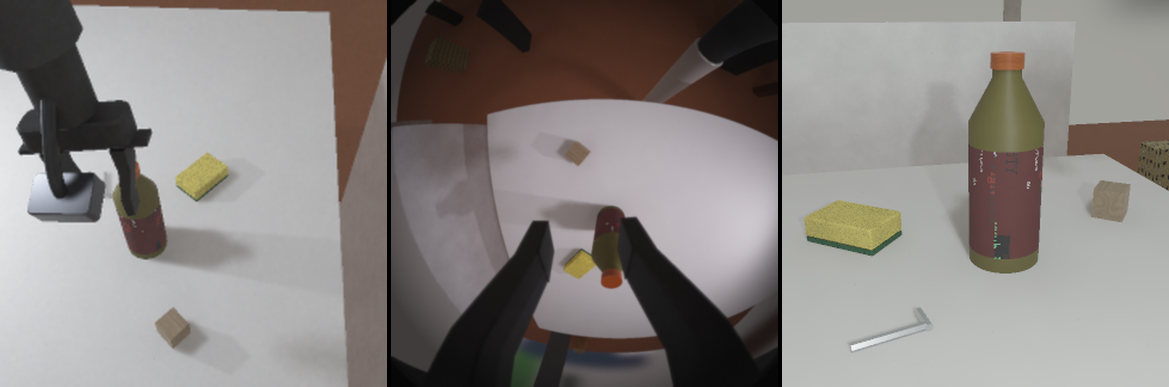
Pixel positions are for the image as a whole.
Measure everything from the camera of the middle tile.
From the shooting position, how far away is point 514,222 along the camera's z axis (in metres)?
0.422

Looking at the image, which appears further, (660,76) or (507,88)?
(507,88)

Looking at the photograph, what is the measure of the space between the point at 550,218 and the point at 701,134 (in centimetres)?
42.7

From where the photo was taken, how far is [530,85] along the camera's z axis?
1.106m

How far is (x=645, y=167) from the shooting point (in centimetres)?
32.9

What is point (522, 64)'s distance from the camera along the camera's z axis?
1040 millimetres

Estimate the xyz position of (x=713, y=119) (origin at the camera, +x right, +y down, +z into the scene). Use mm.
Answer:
(309, -177, 264)

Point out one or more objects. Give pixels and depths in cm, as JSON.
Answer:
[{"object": "bottle", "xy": [608, 246], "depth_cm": 23.0}, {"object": "sponge", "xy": [579, 264], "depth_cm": 39.9}, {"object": "block", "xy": [577, 153], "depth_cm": 30.5}]

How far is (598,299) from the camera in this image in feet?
1.585

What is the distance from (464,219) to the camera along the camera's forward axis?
46.4 cm

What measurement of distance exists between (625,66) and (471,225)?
57.06 inches

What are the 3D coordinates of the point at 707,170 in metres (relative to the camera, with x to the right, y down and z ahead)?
(0.299, -0.056, 0.304)

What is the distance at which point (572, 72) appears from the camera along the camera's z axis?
103.5cm

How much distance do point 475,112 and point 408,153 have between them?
141.8 centimetres

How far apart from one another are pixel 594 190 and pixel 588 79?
1127 mm

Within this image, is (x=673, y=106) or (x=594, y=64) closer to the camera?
(x=673, y=106)

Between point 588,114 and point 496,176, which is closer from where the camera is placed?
point 588,114

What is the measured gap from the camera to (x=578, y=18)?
825mm
